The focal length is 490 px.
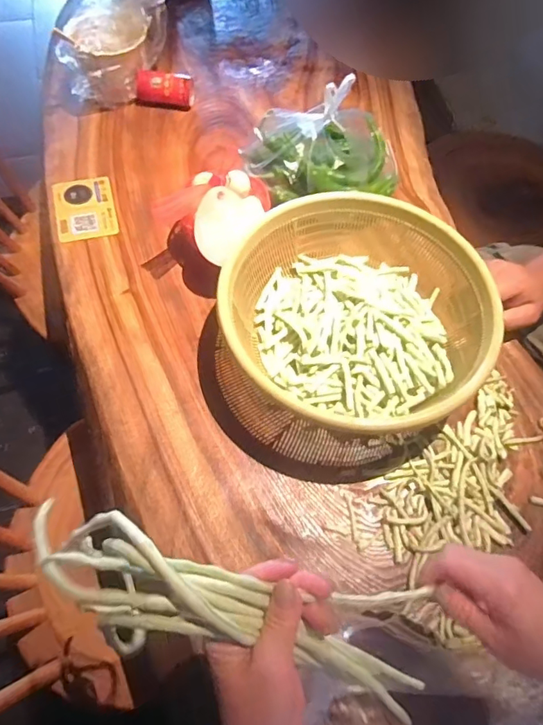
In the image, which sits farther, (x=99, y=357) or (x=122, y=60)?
(x=122, y=60)

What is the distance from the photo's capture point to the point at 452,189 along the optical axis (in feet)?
4.005

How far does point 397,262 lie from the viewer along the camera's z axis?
0.749m

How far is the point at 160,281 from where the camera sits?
2.317 ft

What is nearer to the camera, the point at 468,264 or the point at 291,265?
the point at 468,264

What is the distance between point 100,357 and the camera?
642 mm

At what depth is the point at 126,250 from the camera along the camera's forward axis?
28.71 inches

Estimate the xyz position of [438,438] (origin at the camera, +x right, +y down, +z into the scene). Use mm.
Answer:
(205, 93, 611)

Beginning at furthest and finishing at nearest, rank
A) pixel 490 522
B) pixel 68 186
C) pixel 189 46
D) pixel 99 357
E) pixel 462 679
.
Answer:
pixel 189 46
pixel 68 186
pixel 99 357
pixel 490 522
pixel 462 679

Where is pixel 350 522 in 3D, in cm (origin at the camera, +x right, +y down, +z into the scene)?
(9.0, 18.4, 56.9)

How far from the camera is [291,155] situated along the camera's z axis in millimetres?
717

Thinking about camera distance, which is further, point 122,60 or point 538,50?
point 538,50

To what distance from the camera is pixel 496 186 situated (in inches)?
47.26

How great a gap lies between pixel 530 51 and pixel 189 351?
1560 mm

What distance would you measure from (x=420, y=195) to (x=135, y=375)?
1.792 feet

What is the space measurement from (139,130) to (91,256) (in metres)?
0.294

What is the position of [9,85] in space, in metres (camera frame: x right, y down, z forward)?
(-1.130, -1.193, 2.094)

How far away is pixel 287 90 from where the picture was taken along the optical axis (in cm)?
93.6

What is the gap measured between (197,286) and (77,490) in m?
0.407

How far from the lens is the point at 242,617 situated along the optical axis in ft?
1.005

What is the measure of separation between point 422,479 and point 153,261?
475 mm

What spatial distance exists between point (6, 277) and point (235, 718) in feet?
2.962

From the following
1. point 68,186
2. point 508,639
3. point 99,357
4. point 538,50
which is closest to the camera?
point 508,639
